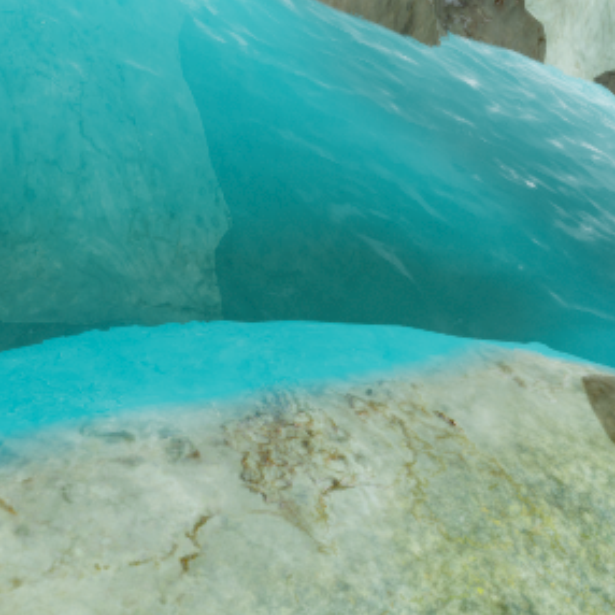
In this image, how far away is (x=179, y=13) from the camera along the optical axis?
16059mm

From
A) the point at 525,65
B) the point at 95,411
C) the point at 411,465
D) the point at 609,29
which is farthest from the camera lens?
the point at 609,29

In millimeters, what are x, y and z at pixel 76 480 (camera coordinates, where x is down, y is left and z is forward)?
(1285, 1687, 4970)

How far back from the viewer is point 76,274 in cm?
1347

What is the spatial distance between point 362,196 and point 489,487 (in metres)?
12.9

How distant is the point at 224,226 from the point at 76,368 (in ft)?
31.6

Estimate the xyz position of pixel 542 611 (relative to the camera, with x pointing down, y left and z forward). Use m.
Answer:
(2.51, -1.94, 5.37)

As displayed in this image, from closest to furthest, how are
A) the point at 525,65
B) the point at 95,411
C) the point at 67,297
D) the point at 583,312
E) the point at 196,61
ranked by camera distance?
the point at 95,411
the point at 67,297
the point at 196,61
the point at 583,312
the point at 525,65

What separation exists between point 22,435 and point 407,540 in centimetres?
317

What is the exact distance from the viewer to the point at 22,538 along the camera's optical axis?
4.42 metres

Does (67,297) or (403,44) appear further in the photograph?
(403,44)

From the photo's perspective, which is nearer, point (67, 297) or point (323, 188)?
point (67, 297)

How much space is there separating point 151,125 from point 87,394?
1000 centimetres

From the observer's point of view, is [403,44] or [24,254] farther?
[403,44]

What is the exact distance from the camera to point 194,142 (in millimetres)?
15719

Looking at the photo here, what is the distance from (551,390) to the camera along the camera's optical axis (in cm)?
809

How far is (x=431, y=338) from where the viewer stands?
338 inches

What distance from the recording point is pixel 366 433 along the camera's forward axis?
21.0ft

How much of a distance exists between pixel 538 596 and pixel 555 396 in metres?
3.04

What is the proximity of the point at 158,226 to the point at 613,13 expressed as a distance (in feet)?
55.0

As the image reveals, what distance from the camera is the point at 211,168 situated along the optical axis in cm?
1593

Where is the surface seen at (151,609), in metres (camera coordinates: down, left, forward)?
(1.95, 1.00, 4.27)

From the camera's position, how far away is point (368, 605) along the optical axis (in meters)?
4.83
